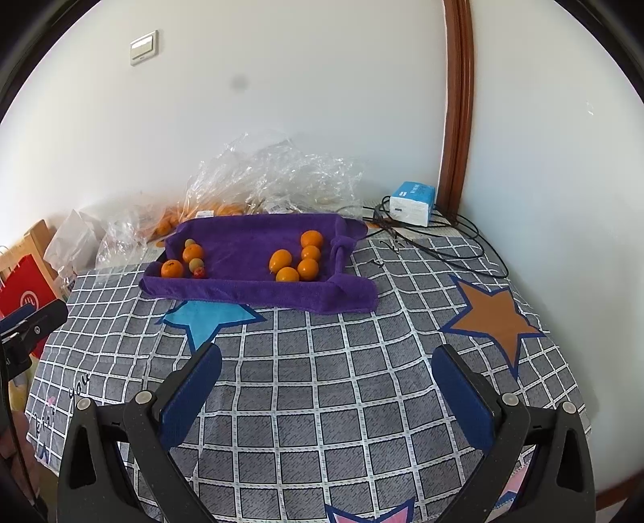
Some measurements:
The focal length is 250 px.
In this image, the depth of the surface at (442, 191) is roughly 0.622 m.
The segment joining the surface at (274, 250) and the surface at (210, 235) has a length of 0.162 m.
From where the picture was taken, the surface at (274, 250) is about 0.437 m away.
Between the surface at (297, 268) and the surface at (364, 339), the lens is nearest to the surface at (364, 339).
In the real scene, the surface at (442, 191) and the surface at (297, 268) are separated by 0.494 m, point to point.
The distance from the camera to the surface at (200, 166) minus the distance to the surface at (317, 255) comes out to 0.096 m.
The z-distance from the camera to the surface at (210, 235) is 0.479 m.
